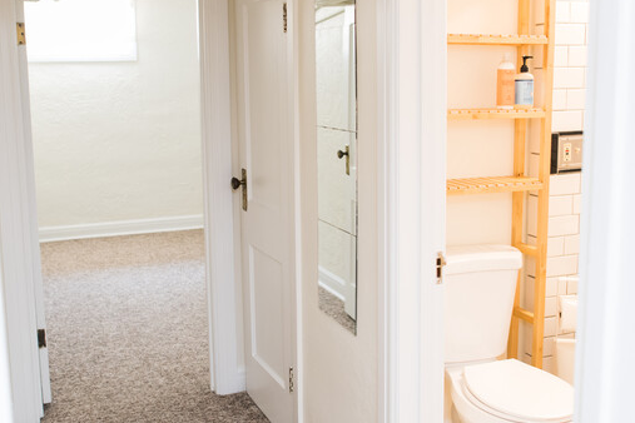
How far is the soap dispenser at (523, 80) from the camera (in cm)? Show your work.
Edges: (524, 55), (524, 105)
Real size ≈ 19.4 cm
Size in the image = 105 − 55 = 50 px
Focal length ≈ 740 px
Depth = focal length × real size ÷ size in the image = 740 × 19.4 ÷ 50 = 287.1 cm
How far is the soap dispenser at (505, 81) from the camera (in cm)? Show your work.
Edges: (506, 56), (505, 106)
Real size ≈ 19.3 cm
Size in the image = √((506 − 505)² + (106 − 56)²) = 50 px
Depth = focal length × real size ÷ size in the image = 740 × 19.3 ÷ 50 = 285.6 cm
